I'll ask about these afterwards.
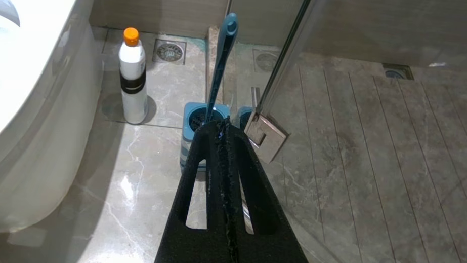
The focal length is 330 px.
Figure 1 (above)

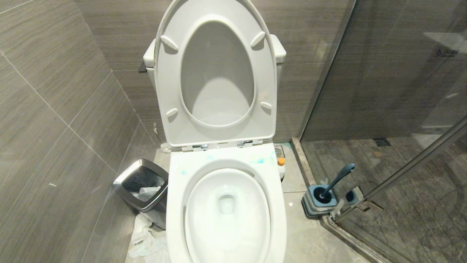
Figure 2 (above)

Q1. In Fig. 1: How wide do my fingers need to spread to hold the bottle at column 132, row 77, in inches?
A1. 2.4 inches

